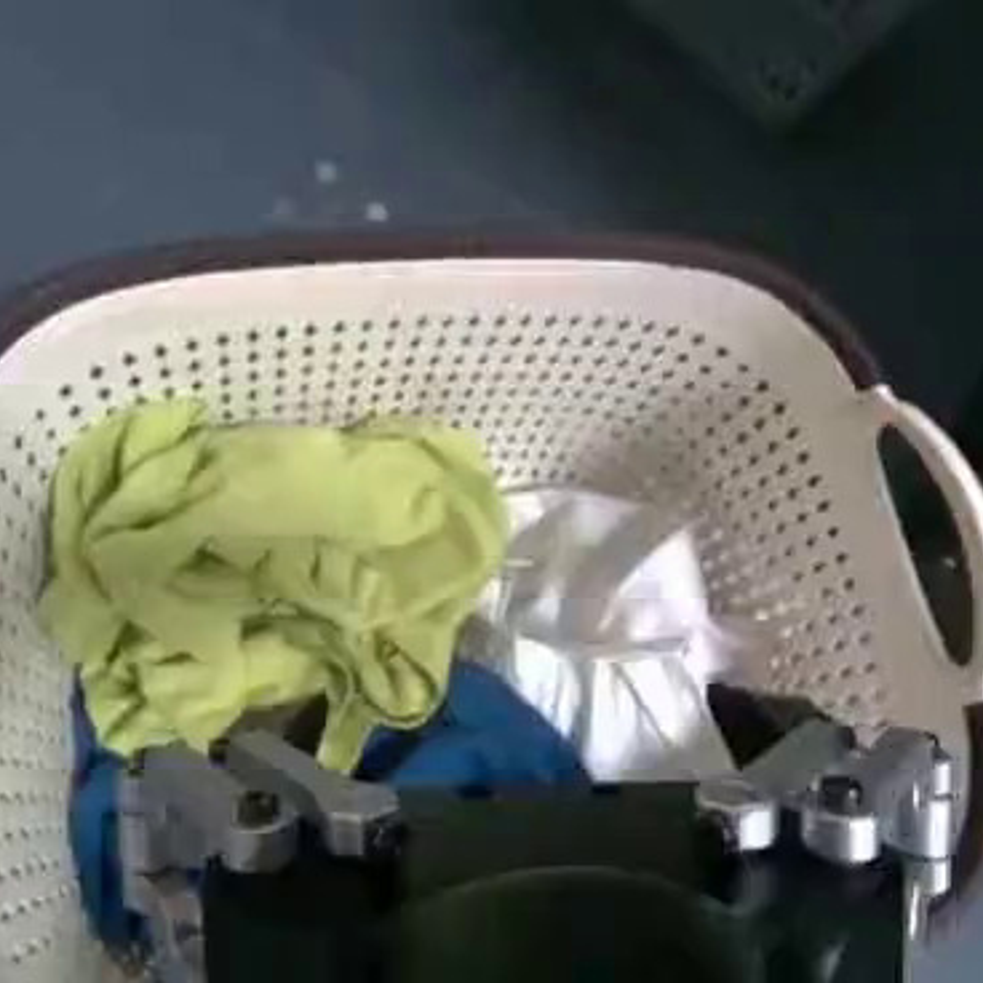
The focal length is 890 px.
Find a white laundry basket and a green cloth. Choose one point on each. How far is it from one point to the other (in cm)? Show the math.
White laundry basket: pixel (655, 377), depth ≈ 45.3 cm
Green cloth: pixel (276, 554), depth ≈ 38.6 cm
Difference across the image ≈ 19.8 cm
Depth difference = 45.3 - 38.6 = 6.7 cm
Distance = √(difference across the image² + depth difference²) = √(19.8² + 6.7²) = 20.9 cm
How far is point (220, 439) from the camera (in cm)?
39.5
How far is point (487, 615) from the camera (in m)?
0.48
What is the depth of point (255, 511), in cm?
37.5
